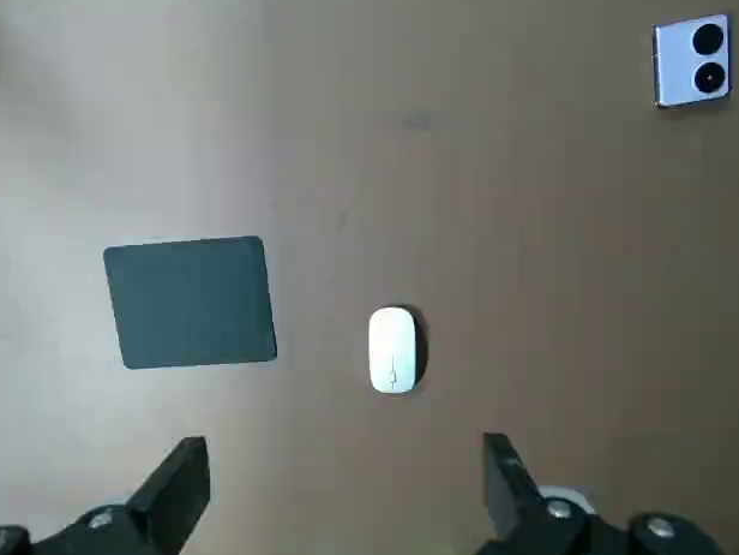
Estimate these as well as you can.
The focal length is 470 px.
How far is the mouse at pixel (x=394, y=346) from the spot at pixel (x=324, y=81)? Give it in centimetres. 32.7 centimeters
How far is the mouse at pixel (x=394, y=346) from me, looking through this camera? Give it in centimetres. 57.9 centimeters
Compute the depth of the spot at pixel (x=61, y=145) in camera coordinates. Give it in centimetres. 56.9 centimeters
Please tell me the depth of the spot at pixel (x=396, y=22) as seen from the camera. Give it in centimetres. 52.3 centimeters
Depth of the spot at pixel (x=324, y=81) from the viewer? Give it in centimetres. 53.8 centimeters
